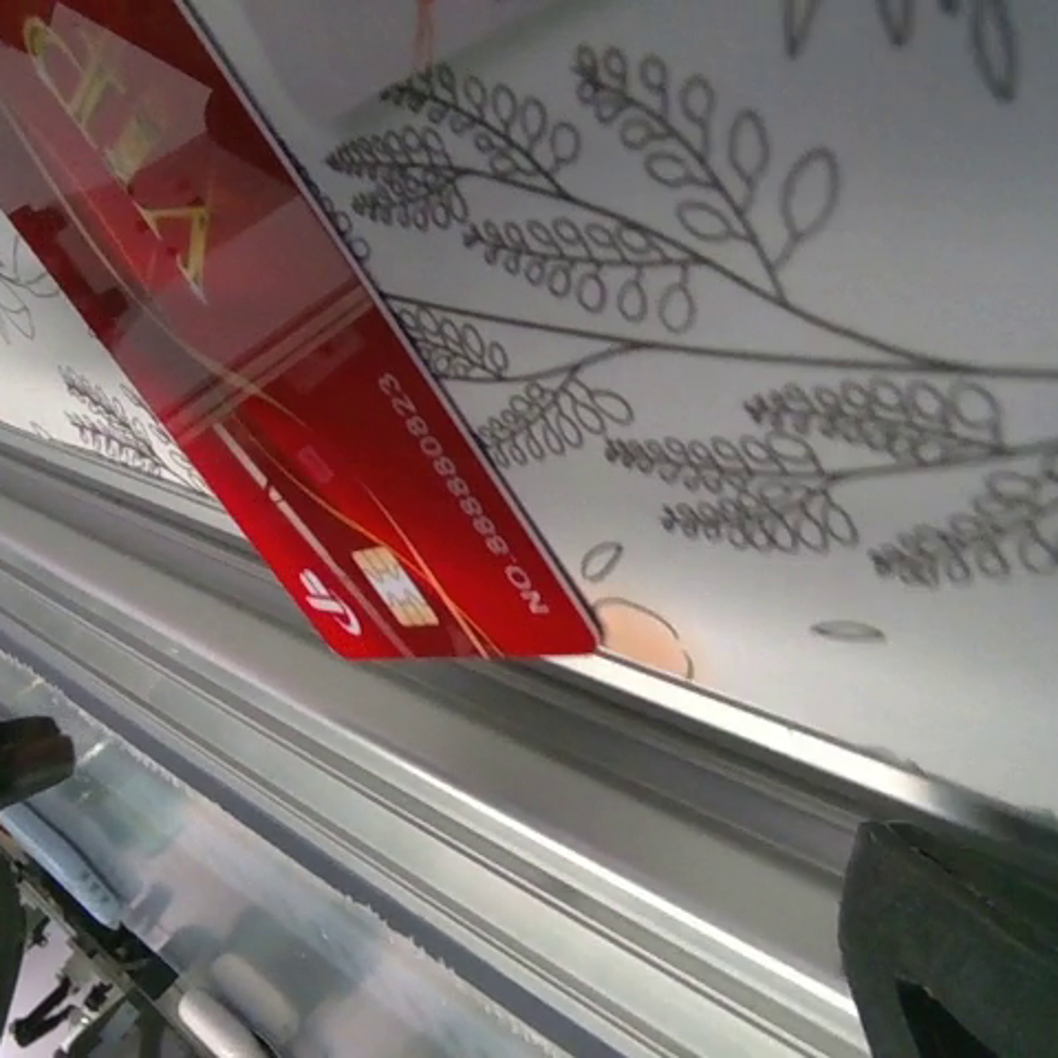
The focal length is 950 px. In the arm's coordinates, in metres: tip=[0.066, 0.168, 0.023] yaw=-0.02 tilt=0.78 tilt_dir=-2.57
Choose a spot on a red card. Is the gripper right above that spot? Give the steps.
Red card: at (95, 120)
Going straight down, the gripper lands at: (553, 738)
Error right in the image: about -0.057 m
Error up in the image: about 0.054 m
Image right, in the arm's axes = (cos(yaw), sin(yaw)) = (cos(-0.02), sin(-0.02)) = (1.000, -0.020)
Image up, in the arm's axes = (-sin(yaw), cos(yaw)) = (0.020, 1.000)
Move = error right * image right + error up * image up = -0.057 * (1.000, -0.020) + 0.054 * (0.020, 1.000) = (-0.056, 0.055) m
New position = tip + move = (0.066, 0.168) + (-0.056, 0.055) = (0.010, 0.223) m
Length of the move = sqrt((-0.056)^2 + 0.055^2) = 0.078 m
Lined up (within 0.02 m)? 0.078 >= 0.02, so no
